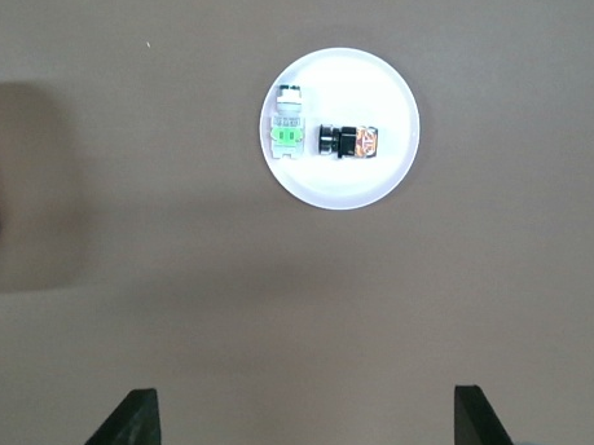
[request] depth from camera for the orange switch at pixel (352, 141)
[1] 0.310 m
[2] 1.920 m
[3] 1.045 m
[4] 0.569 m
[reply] 4
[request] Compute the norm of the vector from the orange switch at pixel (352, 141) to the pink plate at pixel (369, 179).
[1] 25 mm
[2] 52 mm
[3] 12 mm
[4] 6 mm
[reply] 2
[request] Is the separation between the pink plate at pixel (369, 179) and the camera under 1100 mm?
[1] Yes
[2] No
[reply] 1
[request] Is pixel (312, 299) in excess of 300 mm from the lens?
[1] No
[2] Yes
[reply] 2
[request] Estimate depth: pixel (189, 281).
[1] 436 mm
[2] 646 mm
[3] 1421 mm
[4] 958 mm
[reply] 2
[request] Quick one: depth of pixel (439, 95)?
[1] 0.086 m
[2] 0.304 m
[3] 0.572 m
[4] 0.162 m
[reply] 3
